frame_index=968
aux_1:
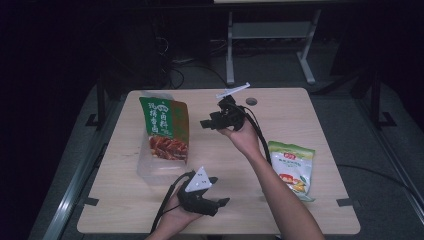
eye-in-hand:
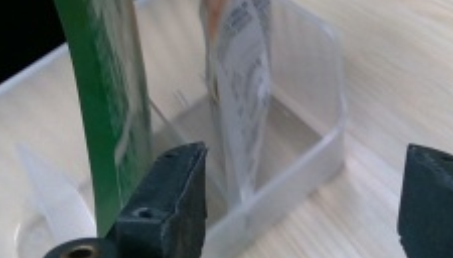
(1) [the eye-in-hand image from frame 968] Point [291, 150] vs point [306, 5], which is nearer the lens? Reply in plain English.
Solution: Looking at point [291, 150] and point [306, 5], what sits nearer the lens is point [291, 150].
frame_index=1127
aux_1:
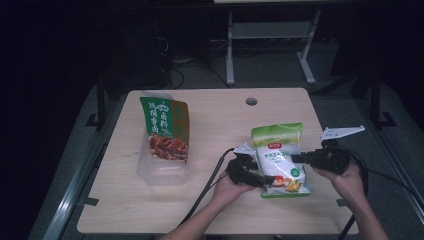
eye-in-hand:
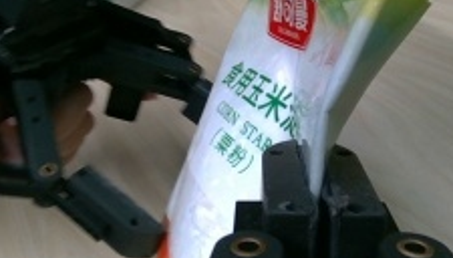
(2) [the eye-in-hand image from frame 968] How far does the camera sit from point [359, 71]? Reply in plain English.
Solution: The distance between the lens and point [359, 71] is 31.7 centimeters.
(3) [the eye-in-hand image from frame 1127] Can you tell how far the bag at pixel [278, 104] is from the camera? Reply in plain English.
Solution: The z-distance from the camera to the bag at pixel [278, 104] is 11.8 centimeters.
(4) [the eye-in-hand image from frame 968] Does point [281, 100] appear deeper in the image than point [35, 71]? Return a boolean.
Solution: true
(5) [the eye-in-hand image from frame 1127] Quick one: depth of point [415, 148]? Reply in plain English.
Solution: The range from the camera to point [415, 148] is 22.7 centimeters.
